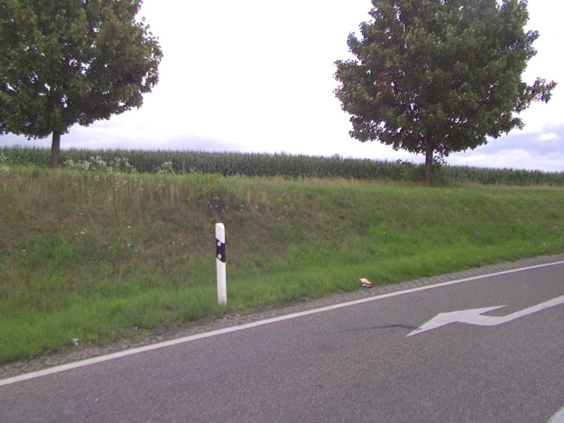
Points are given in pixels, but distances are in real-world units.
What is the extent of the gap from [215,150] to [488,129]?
58.5ft

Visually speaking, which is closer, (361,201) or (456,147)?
(361,201)

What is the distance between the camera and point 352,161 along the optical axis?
35.5 meters

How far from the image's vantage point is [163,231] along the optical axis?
29.3 feet

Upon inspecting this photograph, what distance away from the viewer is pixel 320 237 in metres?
11.0

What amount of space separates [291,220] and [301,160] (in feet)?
74.3

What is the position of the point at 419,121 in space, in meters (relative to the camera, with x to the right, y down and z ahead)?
(6.54, -4.20, 23.62)

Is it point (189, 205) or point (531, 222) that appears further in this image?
point (531, 222)

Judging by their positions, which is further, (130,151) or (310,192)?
(130,151)

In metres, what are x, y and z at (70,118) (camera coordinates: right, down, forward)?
(-8.11, -3.41, 17.11)

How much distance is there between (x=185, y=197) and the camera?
10.1 metres

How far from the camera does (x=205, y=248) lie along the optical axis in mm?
8855

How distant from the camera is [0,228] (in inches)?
283

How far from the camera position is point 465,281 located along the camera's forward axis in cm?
817

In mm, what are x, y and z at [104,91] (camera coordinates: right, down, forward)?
(-6771, -4395, 17204)

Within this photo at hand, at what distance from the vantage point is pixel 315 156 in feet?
117

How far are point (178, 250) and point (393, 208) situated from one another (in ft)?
23.2

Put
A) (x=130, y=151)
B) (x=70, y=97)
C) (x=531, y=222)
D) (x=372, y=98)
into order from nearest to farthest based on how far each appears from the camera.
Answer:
1. (x=531, y=222)
2. (x=70, y=97)
3. (x=372, y=98)
4. (x=130, y=151)

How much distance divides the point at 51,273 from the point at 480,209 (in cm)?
1322

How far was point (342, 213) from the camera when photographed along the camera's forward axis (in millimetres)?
12324

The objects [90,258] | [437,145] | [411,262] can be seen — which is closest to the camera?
[90,258]

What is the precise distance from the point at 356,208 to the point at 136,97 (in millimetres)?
10891

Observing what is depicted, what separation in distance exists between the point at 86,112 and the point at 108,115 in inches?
35.4
